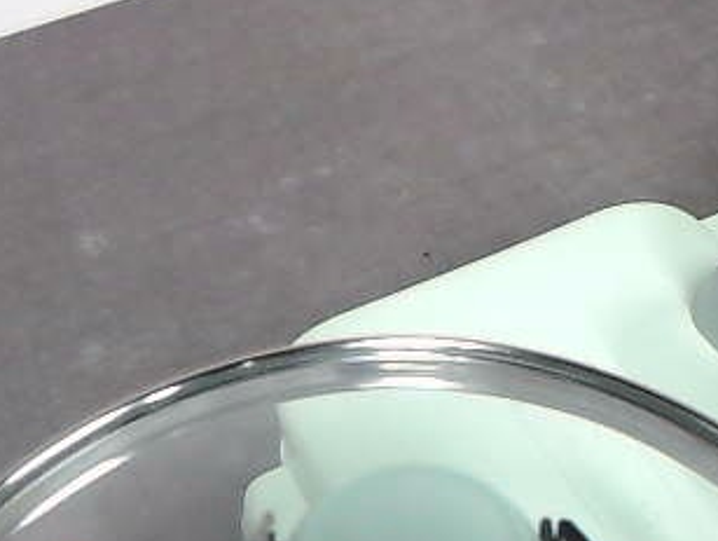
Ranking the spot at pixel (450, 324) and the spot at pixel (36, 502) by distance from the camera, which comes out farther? the spot at pixel (450, 324)
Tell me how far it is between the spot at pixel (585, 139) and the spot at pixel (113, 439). 403 mm
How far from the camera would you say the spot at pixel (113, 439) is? 178 mm
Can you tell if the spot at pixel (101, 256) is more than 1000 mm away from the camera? no
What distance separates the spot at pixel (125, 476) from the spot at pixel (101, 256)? 360 mm
